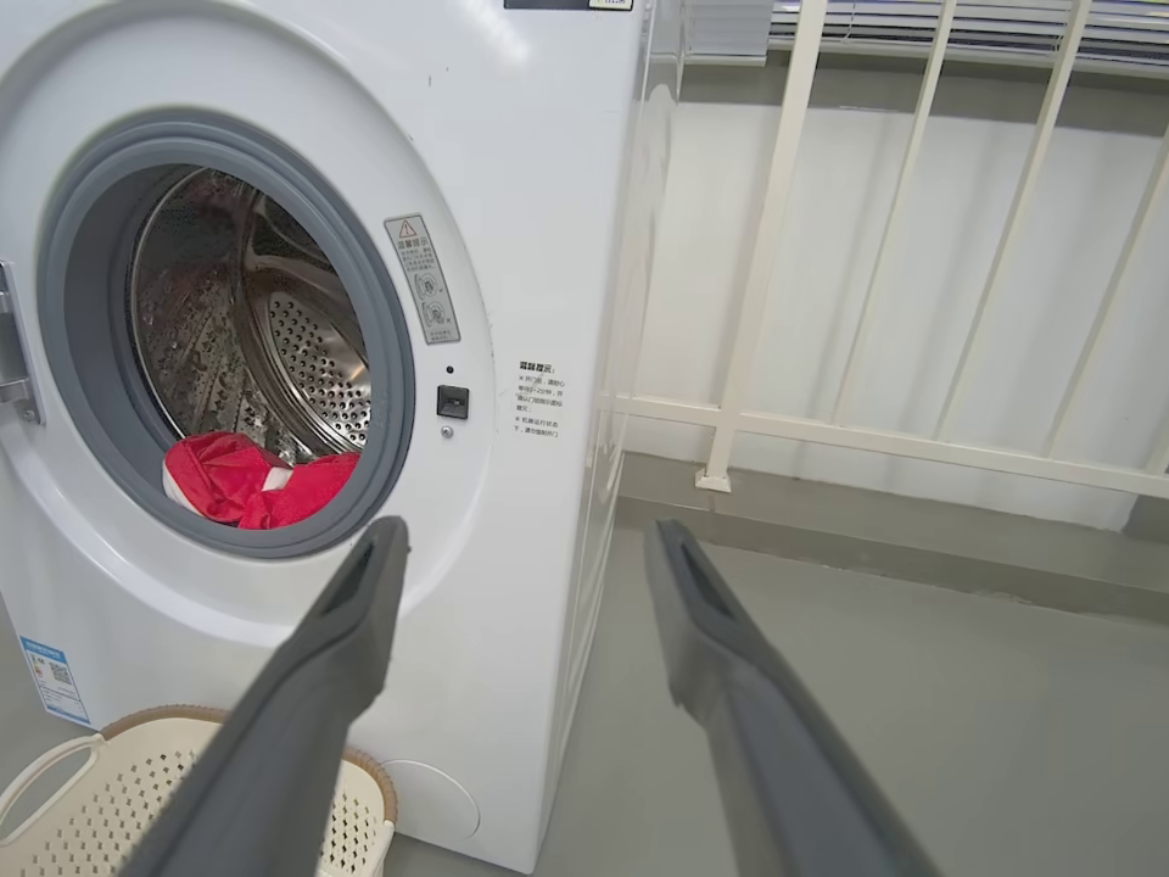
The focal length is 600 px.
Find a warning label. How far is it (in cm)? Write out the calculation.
Location: (407, 229)
Edge pixels: (402, 217), (446, 341)
Size in pixels = sqrt((446 - 402)^2 + (341 - 217)^2) = 132 px
Physical size: about 7.8 cm
Depth = focal length * physical size / size in pixels = 600 * 7.8 / 132 = 35.5 cm
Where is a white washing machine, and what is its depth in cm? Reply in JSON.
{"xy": [342, 208], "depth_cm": 37.8}
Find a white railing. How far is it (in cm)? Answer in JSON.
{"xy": [727, 418], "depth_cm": 123.3}
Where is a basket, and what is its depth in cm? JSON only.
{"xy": [77, 838], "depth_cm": 49.6}
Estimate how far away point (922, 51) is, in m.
0.985
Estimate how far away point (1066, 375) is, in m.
1.109
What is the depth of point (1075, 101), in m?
0.975
